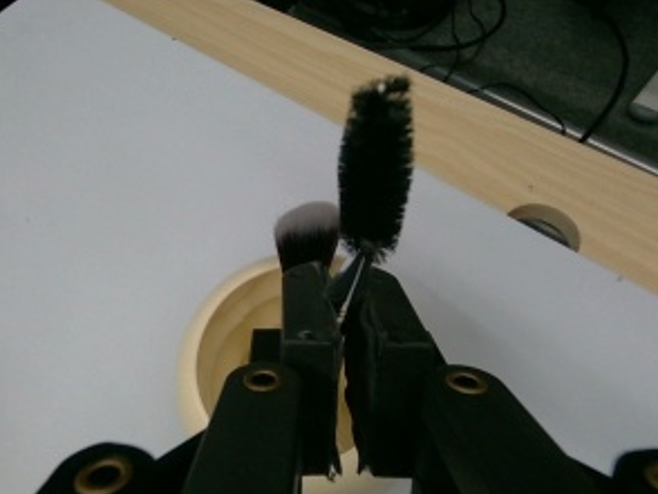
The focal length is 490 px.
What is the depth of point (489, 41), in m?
1.276
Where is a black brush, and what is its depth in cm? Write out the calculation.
Position in the image: (377, 137)
Edges: (338, 195), (405, 199)
Size in the image = √((405 − 338)² + (199 − 195)²) = 67 px
Actual size ≈ 1.2 cm
Distance from the camera = focal length × actual size / size in the image = 490 × 1.2 / 67 = 8.8 cm
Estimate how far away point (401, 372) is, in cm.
7.6
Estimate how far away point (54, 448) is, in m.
0.280
